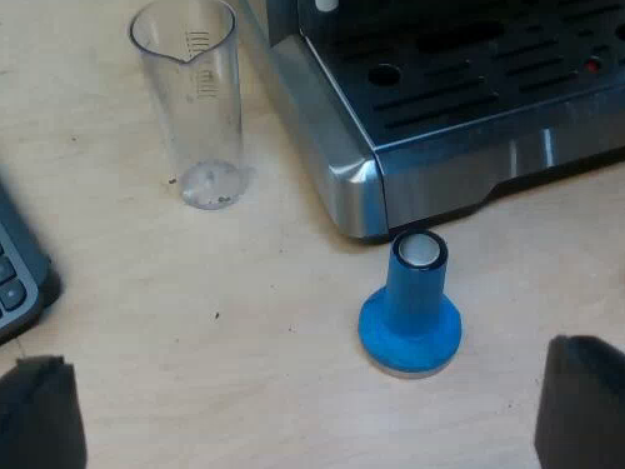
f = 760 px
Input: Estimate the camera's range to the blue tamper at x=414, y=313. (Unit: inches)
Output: 13.7
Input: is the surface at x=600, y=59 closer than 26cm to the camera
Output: no
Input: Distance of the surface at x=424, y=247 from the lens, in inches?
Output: 13.1
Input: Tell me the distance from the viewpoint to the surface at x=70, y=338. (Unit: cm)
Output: 39.0
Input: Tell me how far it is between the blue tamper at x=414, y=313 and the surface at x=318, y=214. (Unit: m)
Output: 0.112
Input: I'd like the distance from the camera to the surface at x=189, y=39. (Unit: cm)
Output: 39.8
